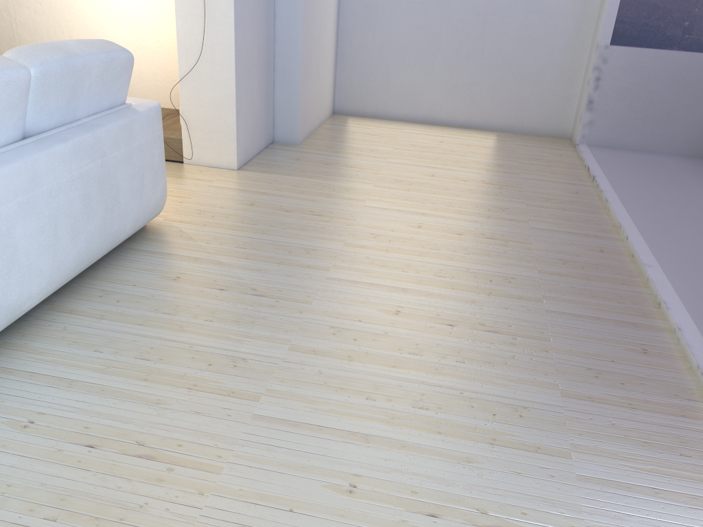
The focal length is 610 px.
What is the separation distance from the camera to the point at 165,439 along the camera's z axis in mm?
1636

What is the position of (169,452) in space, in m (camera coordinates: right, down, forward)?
(-0.48, 0.50, 1.59)

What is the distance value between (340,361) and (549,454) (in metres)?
0.70

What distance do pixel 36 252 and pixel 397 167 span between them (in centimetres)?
251

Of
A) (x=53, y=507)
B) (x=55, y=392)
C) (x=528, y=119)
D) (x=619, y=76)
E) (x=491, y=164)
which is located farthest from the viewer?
(x=528, y=119)

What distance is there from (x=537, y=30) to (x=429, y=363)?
3.73 m

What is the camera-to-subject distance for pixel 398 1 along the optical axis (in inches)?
194

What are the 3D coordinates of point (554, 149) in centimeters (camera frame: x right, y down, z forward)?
(158, -89, 474)

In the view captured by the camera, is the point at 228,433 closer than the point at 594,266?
Yes

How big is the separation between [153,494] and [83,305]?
0.99 m

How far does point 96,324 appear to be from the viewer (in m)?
2.11

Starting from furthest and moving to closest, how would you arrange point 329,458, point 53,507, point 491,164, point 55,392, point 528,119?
1. point 528,119
2. point 491,164
3. point 55,392
4. point 329,458
5. point 53,507

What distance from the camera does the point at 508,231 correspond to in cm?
314

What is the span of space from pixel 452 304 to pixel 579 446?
0.81 m

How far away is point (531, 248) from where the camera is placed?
2.96 meters

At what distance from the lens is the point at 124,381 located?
184 centimetres

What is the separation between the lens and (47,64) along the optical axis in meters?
2.05

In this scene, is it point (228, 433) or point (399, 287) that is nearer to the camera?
point (228, 433)

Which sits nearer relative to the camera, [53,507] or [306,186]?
[53,507]

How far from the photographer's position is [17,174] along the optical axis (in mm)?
1868

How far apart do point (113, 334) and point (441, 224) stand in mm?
1736

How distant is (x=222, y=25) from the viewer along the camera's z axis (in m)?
3.40

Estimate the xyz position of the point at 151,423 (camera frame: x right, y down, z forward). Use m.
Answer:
(-0.55, 0.44, 1.69)
